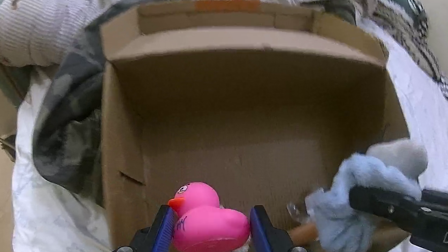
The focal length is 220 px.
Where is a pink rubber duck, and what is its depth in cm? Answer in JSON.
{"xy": [207, 229], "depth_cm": 10.4}
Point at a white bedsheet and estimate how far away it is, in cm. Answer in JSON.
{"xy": [58, 224], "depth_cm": 20.1}
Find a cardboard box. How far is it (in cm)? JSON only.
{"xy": [250, 98], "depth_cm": 23.5}
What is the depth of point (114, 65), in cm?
14.7
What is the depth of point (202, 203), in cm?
11.6
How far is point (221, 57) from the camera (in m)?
0.160
